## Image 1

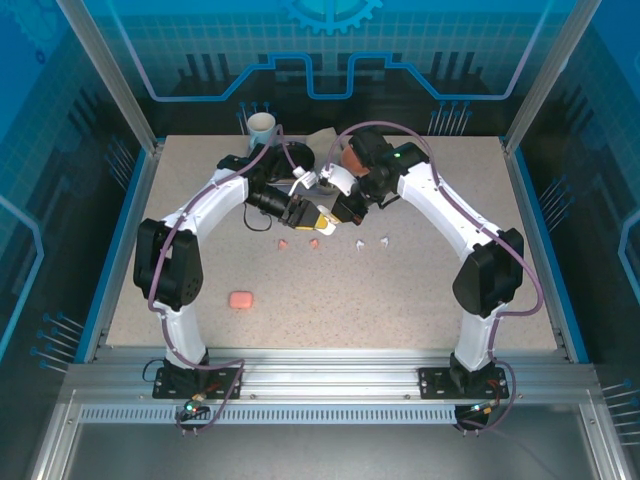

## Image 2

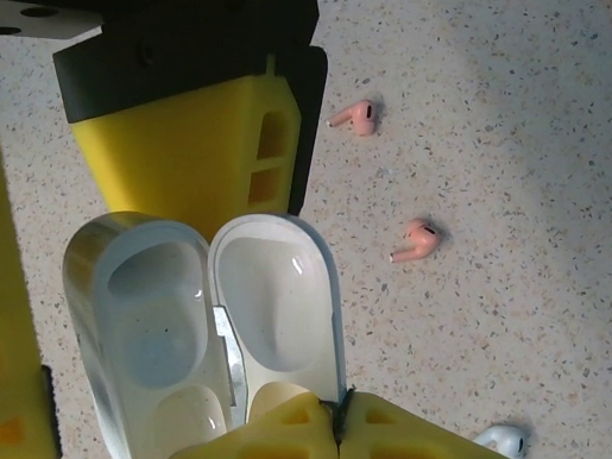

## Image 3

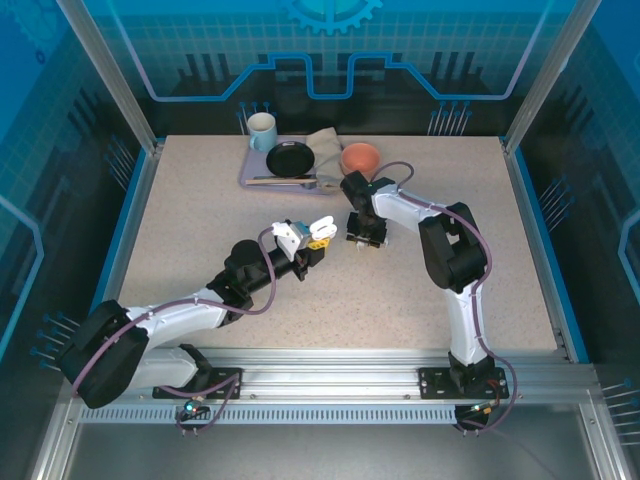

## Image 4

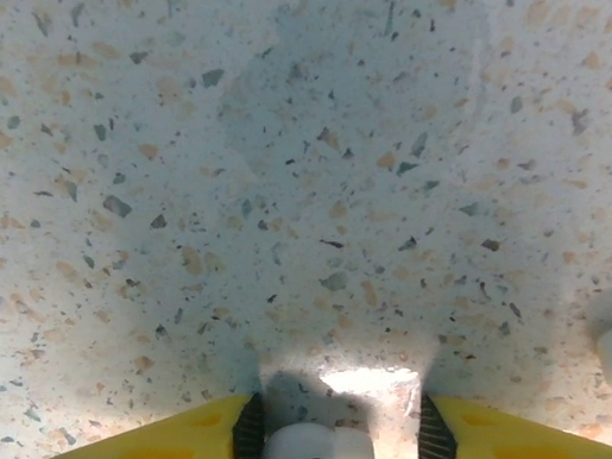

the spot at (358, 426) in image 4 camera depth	9.2 cm
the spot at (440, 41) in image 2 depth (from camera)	30.1 cm
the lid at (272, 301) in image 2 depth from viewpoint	7.9 cm
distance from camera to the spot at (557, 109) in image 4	6.9 cm
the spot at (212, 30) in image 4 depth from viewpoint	7.1 cm
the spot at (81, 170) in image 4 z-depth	8.1 cm
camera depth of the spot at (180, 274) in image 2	8.3 cm
